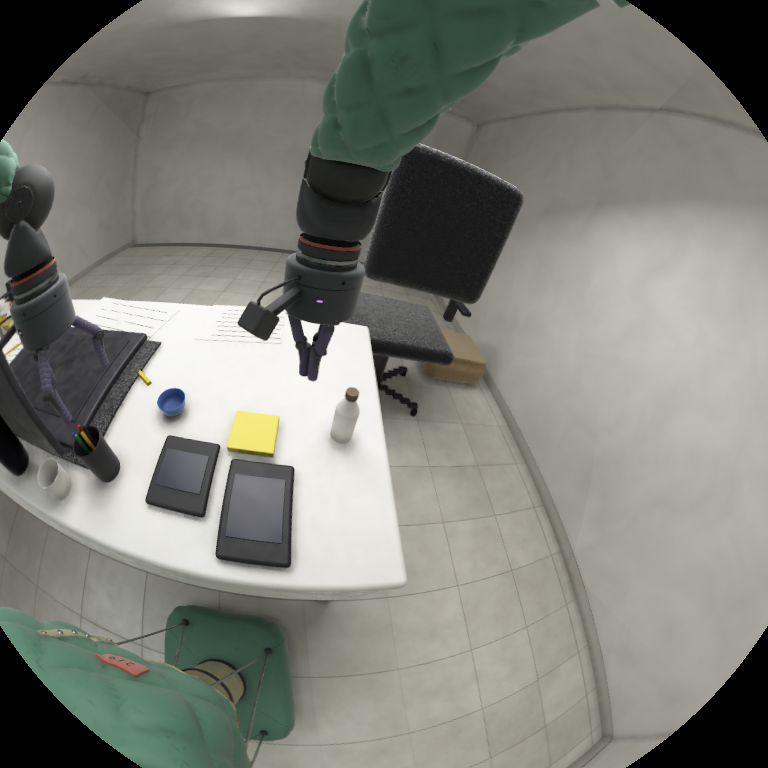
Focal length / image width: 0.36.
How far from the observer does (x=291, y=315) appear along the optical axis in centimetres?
26.0

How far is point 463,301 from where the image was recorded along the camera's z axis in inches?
45.92

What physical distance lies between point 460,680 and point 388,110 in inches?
61.33

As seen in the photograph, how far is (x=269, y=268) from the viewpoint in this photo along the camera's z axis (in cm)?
295.9

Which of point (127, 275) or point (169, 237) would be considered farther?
point (169, 237)

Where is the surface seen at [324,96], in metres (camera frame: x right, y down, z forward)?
(-0.036, -0.172, 0.095)

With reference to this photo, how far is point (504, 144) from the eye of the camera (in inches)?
79.72

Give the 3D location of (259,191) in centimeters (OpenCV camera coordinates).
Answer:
(-176.8, -273.4, 292.9)

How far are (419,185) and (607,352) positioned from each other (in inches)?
52.33

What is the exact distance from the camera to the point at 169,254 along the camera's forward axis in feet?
8.95

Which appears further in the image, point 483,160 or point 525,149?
point 483,160

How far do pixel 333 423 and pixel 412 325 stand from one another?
1054 mm

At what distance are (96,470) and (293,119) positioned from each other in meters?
4.24

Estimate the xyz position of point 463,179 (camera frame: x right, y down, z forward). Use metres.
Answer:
(0.291, -0.749, 0.777)

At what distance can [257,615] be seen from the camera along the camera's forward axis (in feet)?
2.34

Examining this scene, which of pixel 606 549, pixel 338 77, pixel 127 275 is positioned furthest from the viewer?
pixel 127 275

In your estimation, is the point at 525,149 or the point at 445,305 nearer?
the point at 525,149

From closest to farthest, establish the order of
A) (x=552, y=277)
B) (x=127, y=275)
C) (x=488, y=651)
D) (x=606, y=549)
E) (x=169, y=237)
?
(x=488, y=651) < (x=606, y=549) < (x=552, y=277) < (x=127, y=275) < (x=169, y=237)

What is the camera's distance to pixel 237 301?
224.0cm

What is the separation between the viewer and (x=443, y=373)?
2068 mm

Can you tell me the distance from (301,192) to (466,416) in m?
1.92

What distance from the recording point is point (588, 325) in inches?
52.46

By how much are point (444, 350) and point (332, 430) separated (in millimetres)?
961
